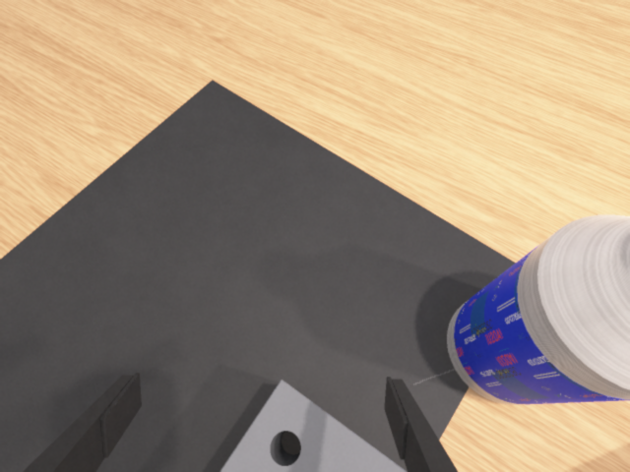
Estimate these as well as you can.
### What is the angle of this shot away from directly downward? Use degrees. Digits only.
25

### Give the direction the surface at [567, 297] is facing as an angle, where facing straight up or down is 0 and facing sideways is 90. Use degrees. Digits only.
58

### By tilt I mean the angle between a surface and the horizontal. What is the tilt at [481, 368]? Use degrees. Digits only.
90

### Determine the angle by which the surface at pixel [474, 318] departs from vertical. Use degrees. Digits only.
0

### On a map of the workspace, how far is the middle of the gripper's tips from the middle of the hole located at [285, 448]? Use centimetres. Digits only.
2

